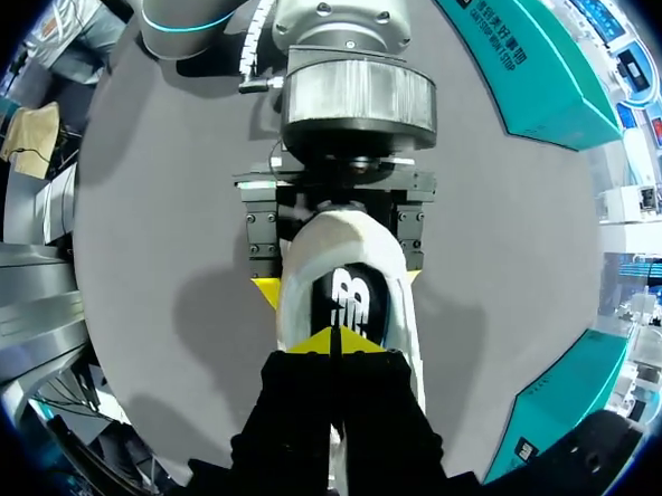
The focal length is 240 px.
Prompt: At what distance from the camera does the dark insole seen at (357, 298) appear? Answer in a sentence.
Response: Looking through the camera, the dark insole seen at (357, 298) is about 6.4 in away.

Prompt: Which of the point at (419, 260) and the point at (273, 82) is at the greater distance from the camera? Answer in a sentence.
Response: Measured from the camera, the farther of the point at (419, 260) and the point at (273, 82) is the point at (419, 260).

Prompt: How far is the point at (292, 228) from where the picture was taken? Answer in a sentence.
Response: The depth at the point at (292, 228) is 7.9 in.

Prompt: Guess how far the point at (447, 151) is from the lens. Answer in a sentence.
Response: The distance from the camera to the point at (447, 151) is 8.8 in.

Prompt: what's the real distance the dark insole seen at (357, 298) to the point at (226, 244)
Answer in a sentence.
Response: The dark insole seen at (357, 298) and the point at (226, 244) are 4.9 in apart.

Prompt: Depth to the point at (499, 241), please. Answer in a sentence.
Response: The depth at the point at (499, 241) is 9.0 in.

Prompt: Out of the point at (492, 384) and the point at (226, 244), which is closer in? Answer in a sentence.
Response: The nearer to the camera, of the point at (492, 384) and the point at (226, 244), is the point at (226, 244).

